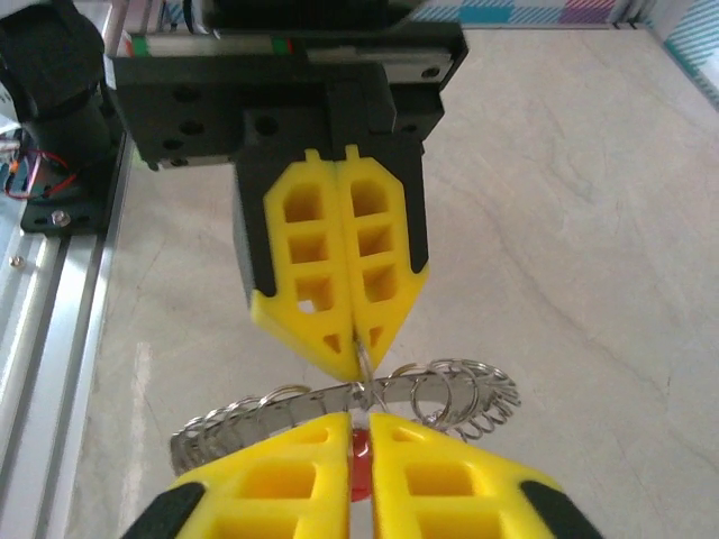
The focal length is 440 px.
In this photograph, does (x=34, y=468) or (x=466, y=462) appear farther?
(x=34, y=468)

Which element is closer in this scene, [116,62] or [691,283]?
[116,62]

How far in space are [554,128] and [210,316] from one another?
0.437 m

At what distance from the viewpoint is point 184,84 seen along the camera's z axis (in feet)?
0.353

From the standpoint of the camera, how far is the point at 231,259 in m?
0.386

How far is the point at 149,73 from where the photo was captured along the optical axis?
0.105 meters

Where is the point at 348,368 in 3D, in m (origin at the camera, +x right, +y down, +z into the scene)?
(-0.002, 0.027, 0.124)

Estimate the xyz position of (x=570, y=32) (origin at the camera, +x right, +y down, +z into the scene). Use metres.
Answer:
(0.314, -0.348, 0.636)

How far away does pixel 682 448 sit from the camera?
0.327 m

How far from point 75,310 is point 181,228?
10.8 centimetres

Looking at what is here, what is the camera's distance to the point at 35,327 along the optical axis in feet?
1.113

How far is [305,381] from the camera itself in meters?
0.333

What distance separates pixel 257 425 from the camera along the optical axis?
0.439 feet

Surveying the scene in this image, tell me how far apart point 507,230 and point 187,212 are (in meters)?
0.305

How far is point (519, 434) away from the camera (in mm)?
324

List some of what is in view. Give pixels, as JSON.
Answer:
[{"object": "thin silvery jagged metal keyring", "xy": [282, 400]}]

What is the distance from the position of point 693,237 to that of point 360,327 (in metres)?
0.468

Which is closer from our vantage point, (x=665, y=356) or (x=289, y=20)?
(x=289, y=20)
